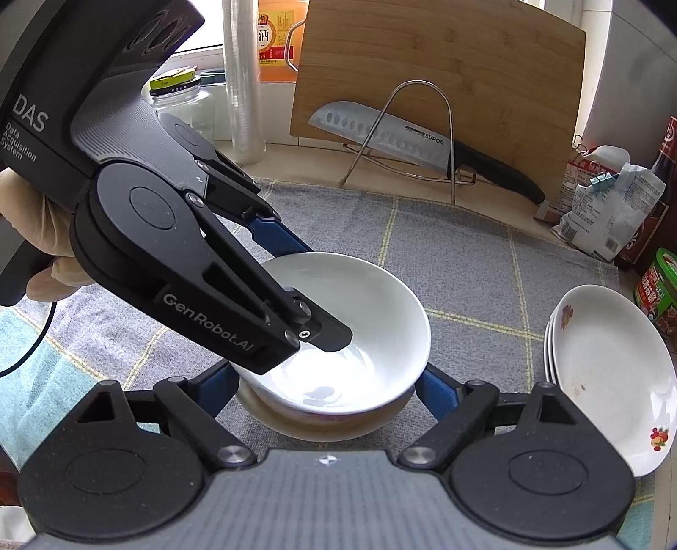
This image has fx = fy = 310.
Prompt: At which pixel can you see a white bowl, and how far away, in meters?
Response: [360, 317], 0.174m

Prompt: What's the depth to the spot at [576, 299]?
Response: Approx. 0.218m.

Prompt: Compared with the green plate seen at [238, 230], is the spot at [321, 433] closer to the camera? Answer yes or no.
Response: Not in view.

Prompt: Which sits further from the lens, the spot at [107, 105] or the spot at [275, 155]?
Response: The spot at [275, 155].

